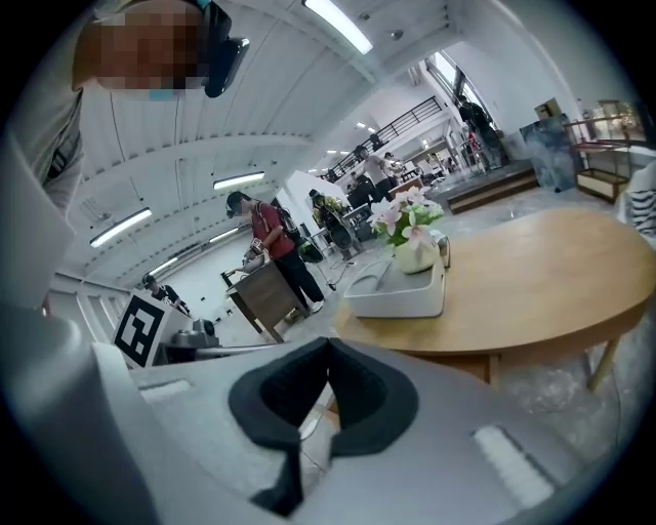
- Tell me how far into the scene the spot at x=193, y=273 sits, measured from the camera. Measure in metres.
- The depth is 4.027 m.
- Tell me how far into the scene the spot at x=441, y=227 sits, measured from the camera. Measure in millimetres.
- 1843 mm or so.
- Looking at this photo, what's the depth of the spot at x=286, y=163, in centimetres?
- It's about 372.6 cm away.
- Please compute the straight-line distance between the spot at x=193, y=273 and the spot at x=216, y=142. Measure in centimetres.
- ~417.9 cm
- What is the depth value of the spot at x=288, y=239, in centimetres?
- Somewhere near 159.8 cm.
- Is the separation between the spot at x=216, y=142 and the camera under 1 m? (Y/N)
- N
